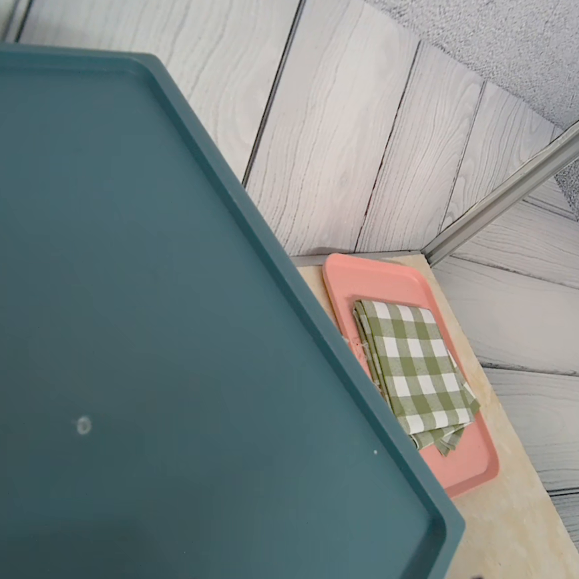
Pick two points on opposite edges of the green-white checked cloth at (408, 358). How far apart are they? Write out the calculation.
Real span ≈ 19.2 cm
Opposite edges: (379, 301), (454, 446)
Span in the image = √((454 - 379)² + (446 - 301)²) = 163 px
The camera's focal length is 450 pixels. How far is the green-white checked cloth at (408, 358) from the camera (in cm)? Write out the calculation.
Depth = focal length × real span / span in the image = 450 × 19.2 / 163 = 53.0 cm
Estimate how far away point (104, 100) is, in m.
0.172
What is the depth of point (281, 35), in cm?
29.7
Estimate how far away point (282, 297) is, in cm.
16.4
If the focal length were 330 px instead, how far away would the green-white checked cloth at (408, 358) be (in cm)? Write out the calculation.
Depth = focal length × real span / span in the image = 330 × 19.2 / 163 = 38.9 cm
